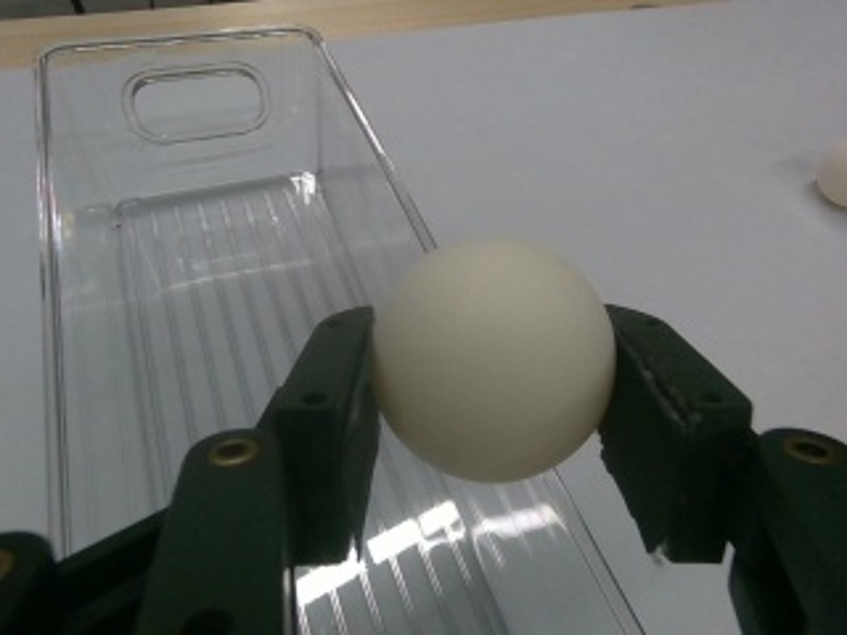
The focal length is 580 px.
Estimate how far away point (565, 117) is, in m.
0.34
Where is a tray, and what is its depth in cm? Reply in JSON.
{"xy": [234, 228], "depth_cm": 25.2}
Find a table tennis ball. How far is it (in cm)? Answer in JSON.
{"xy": [490, 329], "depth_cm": 7.1}
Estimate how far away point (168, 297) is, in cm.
22.7
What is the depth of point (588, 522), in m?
0.19
